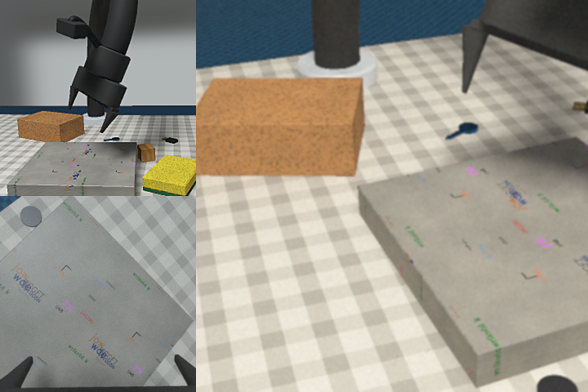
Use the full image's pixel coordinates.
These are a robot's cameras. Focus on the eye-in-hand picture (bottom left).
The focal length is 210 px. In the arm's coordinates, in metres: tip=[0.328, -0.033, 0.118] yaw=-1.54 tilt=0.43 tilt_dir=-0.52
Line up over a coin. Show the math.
Coin: pixel (31, 216)
Going straight down, the gripper lands at: (88, 342)
Offset right in the picture ≈ -0.060 m
Offset up in the picture ≈ 0.143 m
Picture right, in the arm's axes = (cos(yaw), sin(yaw)) = (cos(-1.54), sin(-1.54)) = (0.031, -1.000)
Picture up, in the arm's axes = (-sin(yaw), cos(yaw)) = (1.000, 0.031)
Move = offset right × picture right + offset up × picture up = -0.060 × (0.031, -1.000) + 0.143 × (1.000, 0.031) = (0.141, 0.064) m
Goal = tip + move = (0.328, -0.033) + (0.141, 0.064) = (0.469, 0.031) m
Length of the move = √(0.141² + 0.064²) = 0.155 m
Lined up before moving (within 0.02 m)? 0.155 ≥ 0.02, so no
